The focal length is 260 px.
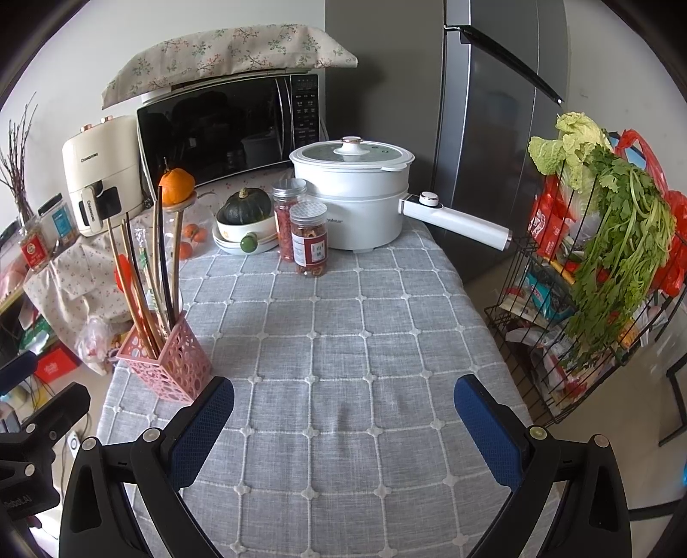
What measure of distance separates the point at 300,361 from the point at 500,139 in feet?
2.363

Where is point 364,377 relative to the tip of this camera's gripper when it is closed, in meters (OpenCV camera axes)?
(0.022, 0.056, 0.186)

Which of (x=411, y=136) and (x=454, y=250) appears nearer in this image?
(x=411, y=136)

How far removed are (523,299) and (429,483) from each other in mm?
406

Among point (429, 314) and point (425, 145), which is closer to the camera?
point (429, 314)

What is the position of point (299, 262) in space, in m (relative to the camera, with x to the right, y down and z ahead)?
(-0.075, -0.067, 0.431)

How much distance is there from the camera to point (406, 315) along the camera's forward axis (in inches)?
15.28

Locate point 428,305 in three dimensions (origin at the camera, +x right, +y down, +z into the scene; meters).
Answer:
(0.130, 0.005, 0.401)

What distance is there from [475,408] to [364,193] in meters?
0.386

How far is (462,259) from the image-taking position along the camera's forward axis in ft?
2.491

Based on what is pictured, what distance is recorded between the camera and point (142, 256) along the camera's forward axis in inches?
8.11

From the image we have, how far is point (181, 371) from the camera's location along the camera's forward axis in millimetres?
250

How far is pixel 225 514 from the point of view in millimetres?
184

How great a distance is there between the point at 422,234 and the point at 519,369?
1.164 ft

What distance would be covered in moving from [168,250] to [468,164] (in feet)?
2.384

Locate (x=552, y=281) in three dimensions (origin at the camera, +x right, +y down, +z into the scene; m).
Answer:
(0.337, -0.034, 0.334)

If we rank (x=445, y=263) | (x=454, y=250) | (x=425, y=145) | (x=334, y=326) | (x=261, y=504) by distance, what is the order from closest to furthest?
(x=261, y=504)
(x=334, y=326)
(x=445, y=263)
(x=425, y=145)
(x=454, y=250)

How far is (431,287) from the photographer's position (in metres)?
0.429

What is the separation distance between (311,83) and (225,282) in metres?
0.522

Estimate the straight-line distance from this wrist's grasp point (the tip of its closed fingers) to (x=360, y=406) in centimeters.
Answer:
17.8

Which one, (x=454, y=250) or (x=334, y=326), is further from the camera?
(x=454, y=250)

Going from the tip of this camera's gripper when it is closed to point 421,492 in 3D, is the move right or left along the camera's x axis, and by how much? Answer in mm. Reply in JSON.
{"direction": "right", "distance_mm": 74}

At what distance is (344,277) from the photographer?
44.8 cm

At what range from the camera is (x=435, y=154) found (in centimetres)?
53.4

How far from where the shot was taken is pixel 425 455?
23.8cm

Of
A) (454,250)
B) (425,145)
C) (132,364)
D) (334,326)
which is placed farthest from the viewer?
(454,250)

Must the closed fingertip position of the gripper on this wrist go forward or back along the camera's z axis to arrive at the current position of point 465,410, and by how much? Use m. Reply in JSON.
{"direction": "back", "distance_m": 0.035}
